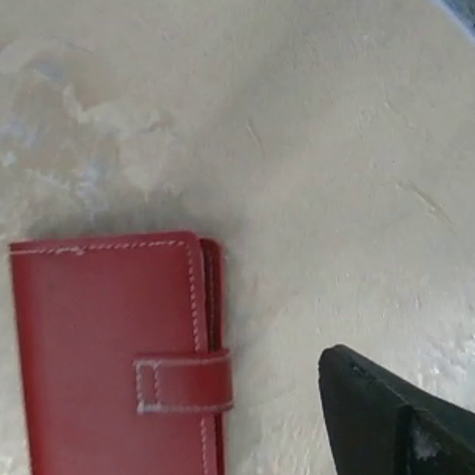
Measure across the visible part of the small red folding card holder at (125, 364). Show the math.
Physical size ≈ 7.6 cm
Edges: (24, 389), (230, 372)
Apparent size = √((230 - 24)² + (389 - 372)²) = 207 px
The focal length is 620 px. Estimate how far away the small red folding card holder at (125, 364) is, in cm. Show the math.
Depth = focal length × physical size / apparent size = 620 × 7.6 / 207 = 22.8 cm
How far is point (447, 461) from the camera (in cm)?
8.4
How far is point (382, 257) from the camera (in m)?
0.22
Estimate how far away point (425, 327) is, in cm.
21.9
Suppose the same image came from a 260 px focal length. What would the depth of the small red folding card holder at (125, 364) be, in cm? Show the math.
Depth = focal length × physical size / apparent size = 260 × 7.6 / 207 = 9.5 cm
